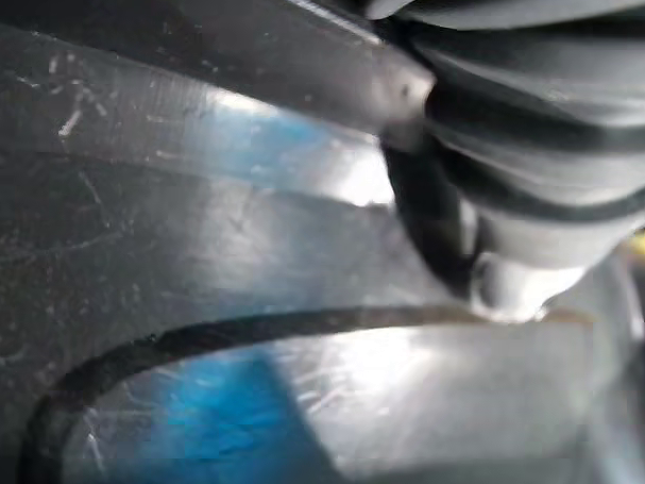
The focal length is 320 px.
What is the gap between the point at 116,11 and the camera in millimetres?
75

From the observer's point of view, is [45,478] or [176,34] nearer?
[45,478]

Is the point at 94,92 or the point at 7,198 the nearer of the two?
the point at 7,198

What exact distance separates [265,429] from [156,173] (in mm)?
77

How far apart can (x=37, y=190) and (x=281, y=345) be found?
2.43 inches

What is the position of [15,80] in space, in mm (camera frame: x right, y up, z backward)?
(-67, 35, -71)

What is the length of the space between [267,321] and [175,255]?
2.8 centimetres

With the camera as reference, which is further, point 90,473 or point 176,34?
point 176,34

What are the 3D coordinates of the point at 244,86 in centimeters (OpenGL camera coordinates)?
(-2.0, 4.0, -8.4)

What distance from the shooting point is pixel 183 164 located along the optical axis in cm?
7.9

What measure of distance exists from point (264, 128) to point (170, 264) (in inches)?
1.63

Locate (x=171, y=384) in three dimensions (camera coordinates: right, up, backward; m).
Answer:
(-0.033, -0.032, -0.072)

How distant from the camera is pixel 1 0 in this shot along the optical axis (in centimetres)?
7.4

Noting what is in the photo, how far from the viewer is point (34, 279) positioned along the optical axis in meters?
0.06

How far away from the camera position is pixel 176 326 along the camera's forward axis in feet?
0.25

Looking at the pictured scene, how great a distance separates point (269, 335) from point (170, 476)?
3.6cm

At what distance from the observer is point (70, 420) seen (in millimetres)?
67

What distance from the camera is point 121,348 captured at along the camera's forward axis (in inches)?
2.74

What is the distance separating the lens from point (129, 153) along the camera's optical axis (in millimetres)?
74

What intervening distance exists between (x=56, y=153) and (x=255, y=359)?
0.204 ft

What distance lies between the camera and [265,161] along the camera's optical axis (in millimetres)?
87
